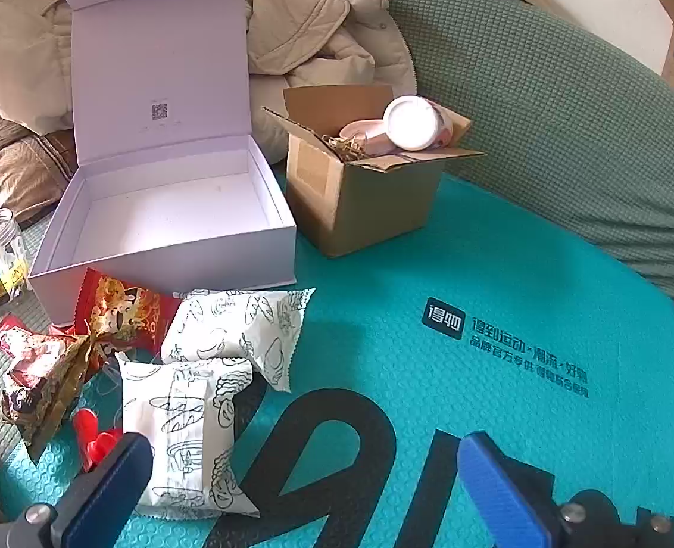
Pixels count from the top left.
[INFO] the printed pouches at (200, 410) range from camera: 17 centimetres
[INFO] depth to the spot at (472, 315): 33 centimetres
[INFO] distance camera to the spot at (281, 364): 23 centimetres
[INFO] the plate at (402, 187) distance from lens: no plate in view
